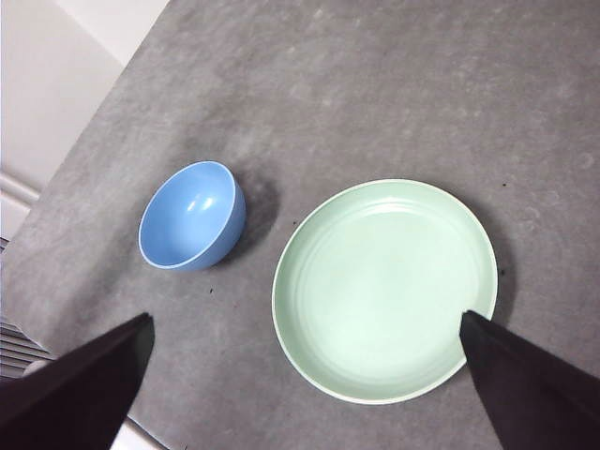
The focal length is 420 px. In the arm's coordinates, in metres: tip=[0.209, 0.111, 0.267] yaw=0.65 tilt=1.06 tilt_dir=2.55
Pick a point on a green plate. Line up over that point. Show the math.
Green plate: pixel (384, 286)
Spot straight below the gripper: (476, 438)
Error right in the image ≈ -0.049 m
Error up in the image ≈ 0.121 m
Image right, in the arm's axes = (cos(yaw), sin(yaw)) = (cos(0.65), sin(0.65)) = (0.796, 0.605)
Image up, in the arm's axes = (-sin(yaw), cos(yaw)) = (-0.605, 0.796)
Move = error right × image right + error up × image up = -0.049 × (0.796, 0.605) + 0.121 × (-0.605, 0.796) = (-0.112, 0.067) m
New position = tip + move = (0.209, 0.111) + (-0.112, 0.067) = (0.097, 0.178) m
Distance to move = √((-0.112)² + 0.067²) = 0.131 m
Already lined up (within 0.02 m)? 0.131 ≥ 0.02, so no
